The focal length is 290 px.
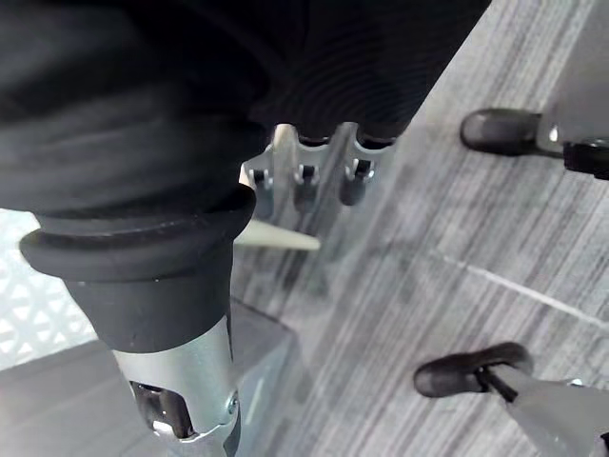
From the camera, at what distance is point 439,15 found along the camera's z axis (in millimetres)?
61

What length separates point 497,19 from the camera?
479 millimetres

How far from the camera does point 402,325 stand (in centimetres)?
58.9

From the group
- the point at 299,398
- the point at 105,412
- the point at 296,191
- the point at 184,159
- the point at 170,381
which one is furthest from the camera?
the point at 299,398

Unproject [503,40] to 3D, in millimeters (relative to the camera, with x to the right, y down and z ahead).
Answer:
(353, -341, 480)

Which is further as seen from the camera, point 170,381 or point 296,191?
point 296,191

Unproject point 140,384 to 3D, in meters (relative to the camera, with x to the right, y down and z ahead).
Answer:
(-0.037, 0.034, 0.068)

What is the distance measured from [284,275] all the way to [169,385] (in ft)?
1.944

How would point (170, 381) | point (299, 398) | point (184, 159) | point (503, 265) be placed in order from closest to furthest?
point (184, 159) < point (170, 381) < point (503, 265) < point (299, 398)

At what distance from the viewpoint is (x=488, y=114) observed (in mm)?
481

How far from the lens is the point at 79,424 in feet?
0.895

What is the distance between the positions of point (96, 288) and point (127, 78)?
4.0 cm

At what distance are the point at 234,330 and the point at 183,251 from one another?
0.484 metres

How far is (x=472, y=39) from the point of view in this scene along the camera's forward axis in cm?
49.6

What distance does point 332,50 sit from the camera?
2.39 inches

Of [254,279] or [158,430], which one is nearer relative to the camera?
[158,430]

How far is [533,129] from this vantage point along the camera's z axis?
0.440 metres

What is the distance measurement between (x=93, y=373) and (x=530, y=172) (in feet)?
2.318

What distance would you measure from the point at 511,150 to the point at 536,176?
0.068 meters

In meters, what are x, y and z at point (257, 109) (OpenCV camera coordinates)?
(-0.009, -0.029, 0.064)

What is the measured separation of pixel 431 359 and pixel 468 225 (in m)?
0.276

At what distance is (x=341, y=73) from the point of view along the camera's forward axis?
0.225 feet

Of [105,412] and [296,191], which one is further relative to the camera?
[105,412]
